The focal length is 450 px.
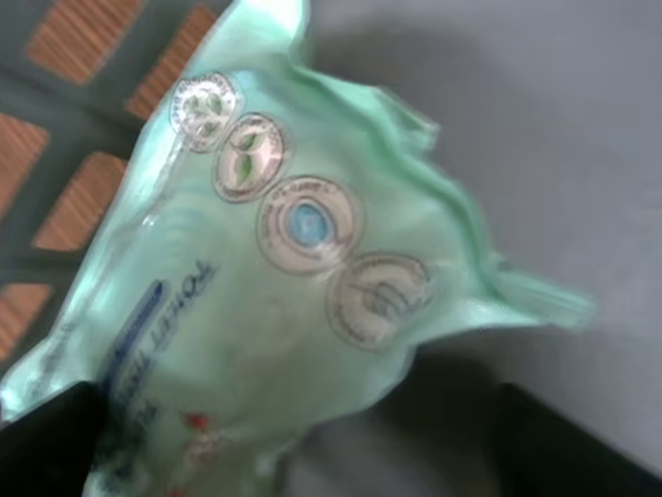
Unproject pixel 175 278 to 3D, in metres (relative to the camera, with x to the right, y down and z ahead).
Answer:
(-0.029, 0.006, 0.083)

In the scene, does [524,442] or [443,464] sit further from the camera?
[443,464]

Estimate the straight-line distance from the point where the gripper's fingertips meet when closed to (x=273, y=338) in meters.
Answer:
0.022

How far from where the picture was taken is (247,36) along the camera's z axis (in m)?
0.087

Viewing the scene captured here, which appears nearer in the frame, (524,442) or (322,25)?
(524,442)

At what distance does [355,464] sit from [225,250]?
0.063 meters

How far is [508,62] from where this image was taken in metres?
0.101

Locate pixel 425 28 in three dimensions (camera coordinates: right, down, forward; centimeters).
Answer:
(2.1, -5.0, 10.4)

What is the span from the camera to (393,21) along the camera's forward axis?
4.14 inches

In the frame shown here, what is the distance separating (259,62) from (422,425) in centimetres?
8.6

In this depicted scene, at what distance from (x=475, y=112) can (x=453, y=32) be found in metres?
0.019

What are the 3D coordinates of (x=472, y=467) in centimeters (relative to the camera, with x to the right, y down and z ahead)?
(3.1, 4.9, 10.3)

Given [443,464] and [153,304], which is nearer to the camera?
[153,304]

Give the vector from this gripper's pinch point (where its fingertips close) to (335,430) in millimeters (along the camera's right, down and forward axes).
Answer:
(10, 10, 14)

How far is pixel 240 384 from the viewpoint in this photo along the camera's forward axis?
81mm

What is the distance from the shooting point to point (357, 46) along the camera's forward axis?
10.8 centimetres

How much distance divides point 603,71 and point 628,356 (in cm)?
5.9

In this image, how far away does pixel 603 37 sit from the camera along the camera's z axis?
9.8cm

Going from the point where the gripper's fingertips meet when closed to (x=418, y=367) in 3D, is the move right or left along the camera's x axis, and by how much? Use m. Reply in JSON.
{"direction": "right", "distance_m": 0.029}

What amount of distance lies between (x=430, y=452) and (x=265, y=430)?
0.044 meters

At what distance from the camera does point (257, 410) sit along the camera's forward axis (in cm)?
8.2

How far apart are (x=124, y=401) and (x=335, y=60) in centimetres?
9.0

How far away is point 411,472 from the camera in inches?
4.15

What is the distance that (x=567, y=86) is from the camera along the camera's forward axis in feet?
0.325
